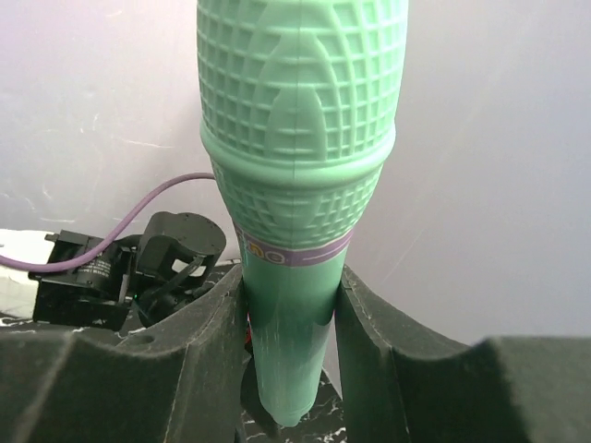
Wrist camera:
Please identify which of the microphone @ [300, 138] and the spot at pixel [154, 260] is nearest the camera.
The microphone @ [300, 138]
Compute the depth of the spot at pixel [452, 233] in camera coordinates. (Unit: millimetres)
584 millimetres
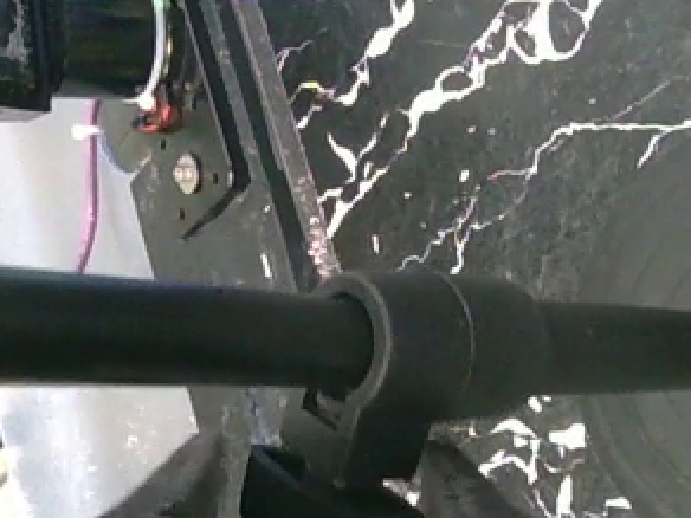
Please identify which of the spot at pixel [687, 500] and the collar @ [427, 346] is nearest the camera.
The collar @ [427, 346]
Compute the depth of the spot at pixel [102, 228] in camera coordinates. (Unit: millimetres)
572 millimetres
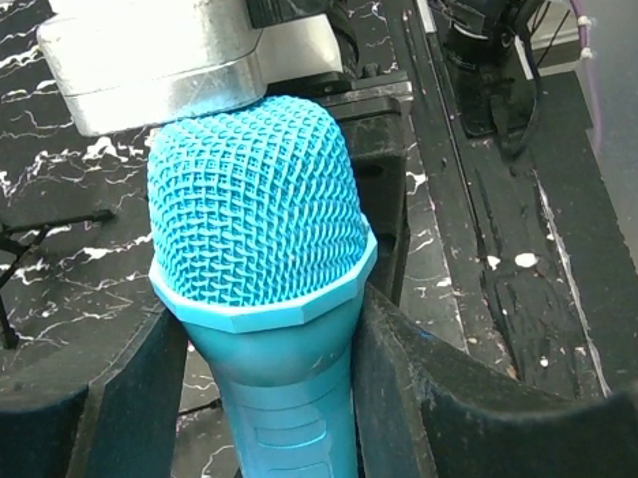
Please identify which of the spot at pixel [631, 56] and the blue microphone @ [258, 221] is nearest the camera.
The blue microphone @ [258, 221]
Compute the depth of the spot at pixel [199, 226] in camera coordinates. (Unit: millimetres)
99 millimetres
